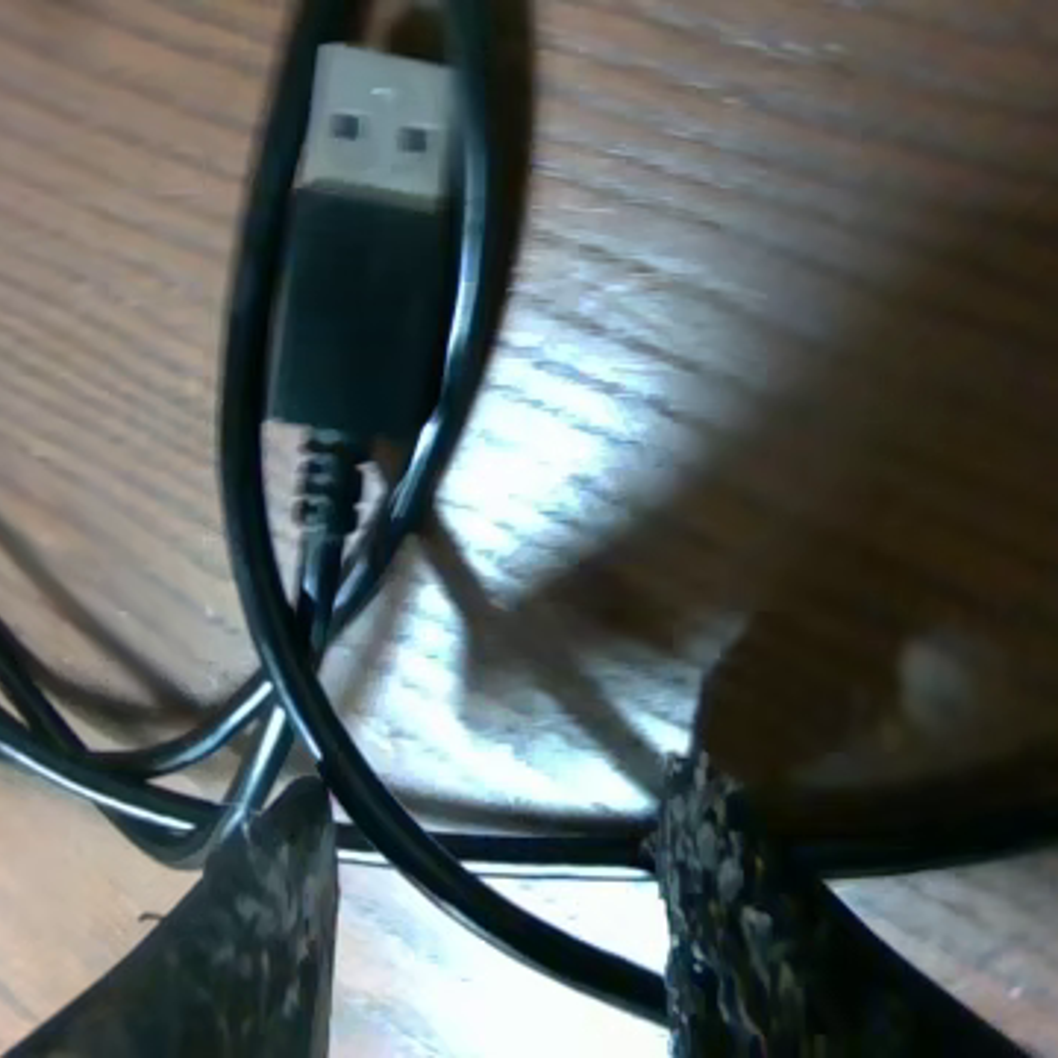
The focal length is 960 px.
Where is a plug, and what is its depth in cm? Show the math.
Position in the image: (362, 295)
Endpoints: (290, 237), (448, 256)
Size in pixels = sqrt((448 - 290)^2 + (256 - 237)^2) = 159 px
Actual size: about 1.4 cm
Depth = focal length * actual size / size in pixels = 960 * 1.4 / 159 = 8.5 cm
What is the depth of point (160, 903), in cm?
14.8
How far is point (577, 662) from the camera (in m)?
0.100
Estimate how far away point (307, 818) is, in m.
0.084
